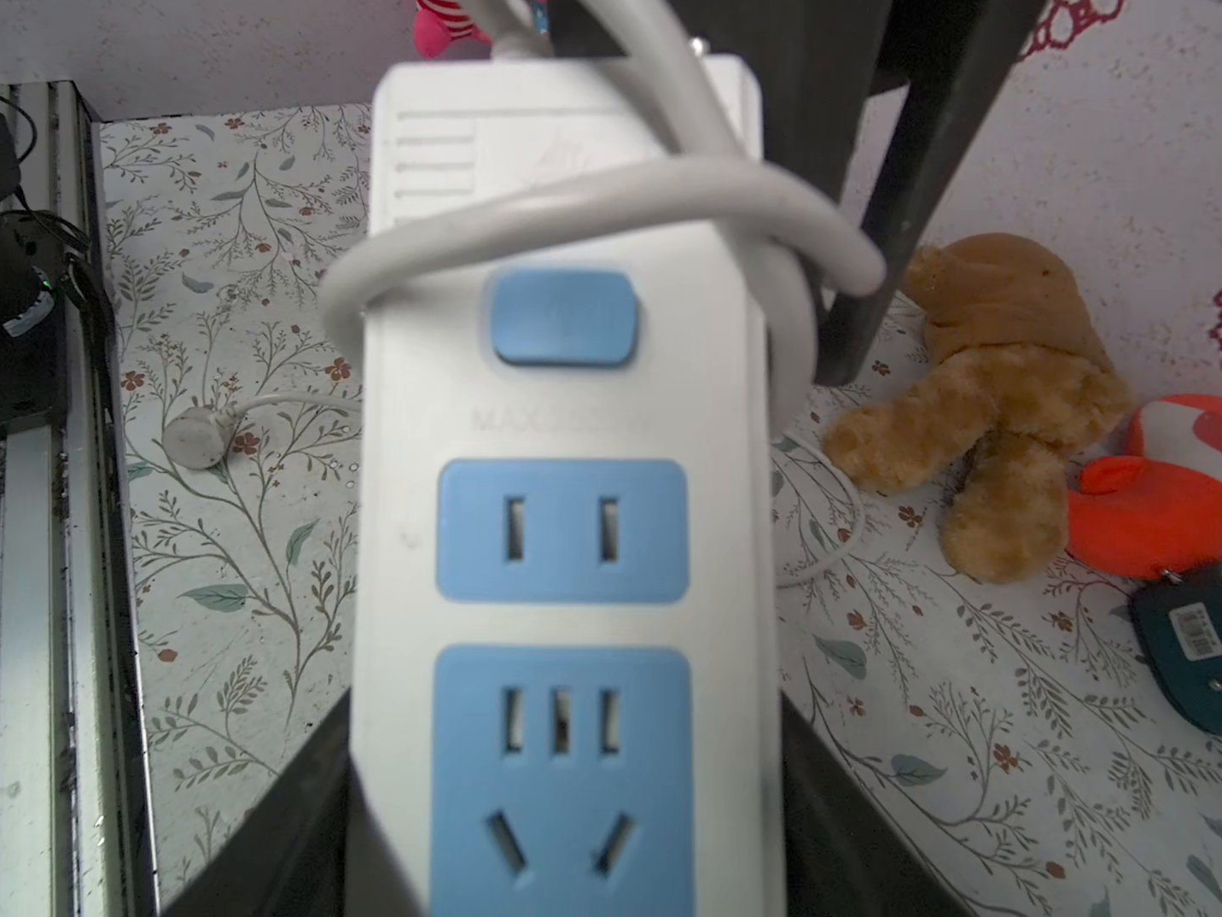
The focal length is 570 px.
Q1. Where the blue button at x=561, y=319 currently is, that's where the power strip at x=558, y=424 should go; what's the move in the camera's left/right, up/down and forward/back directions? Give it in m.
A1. 0.000 meters right, 0.013 meters up, 0.000 meters back

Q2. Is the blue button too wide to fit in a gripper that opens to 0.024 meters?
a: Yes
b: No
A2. b

